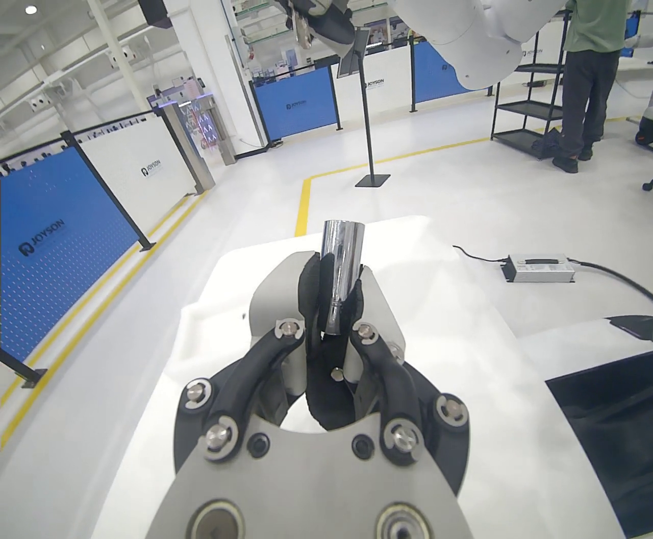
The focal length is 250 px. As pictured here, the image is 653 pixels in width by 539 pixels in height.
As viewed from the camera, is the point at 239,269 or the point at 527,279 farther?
the point at 527,279

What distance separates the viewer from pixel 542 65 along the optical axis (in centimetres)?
198.2

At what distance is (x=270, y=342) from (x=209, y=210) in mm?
3341

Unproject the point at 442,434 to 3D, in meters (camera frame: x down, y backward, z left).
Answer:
(0.044, -0.064, -0.035)

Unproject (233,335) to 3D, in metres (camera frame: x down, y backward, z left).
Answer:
(0.116, -0.460, 0.148)

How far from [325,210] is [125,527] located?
7.222ft

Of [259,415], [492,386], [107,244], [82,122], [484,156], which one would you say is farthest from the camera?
[82,122]

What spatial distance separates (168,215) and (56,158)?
1.53 metres

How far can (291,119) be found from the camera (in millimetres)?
4695

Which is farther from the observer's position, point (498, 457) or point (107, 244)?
point (107, 244)

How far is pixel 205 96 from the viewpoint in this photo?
13.127 feet

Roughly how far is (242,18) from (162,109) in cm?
264.7

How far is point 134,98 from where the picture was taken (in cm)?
403.6

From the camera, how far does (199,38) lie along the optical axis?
11.504 ft

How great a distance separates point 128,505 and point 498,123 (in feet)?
13.69

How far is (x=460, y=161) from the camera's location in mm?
2347

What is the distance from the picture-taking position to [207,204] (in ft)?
10.62

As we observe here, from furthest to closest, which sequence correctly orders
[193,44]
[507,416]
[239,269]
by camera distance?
[193,44], [239,269], [507,416]

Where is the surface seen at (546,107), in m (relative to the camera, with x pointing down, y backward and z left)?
(-1.512, -2.011, -2.127)

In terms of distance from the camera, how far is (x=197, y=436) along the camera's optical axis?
64 millimetres

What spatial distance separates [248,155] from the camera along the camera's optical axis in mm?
4887

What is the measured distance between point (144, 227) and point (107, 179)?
0.57m

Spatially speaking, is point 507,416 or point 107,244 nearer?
point 507,416
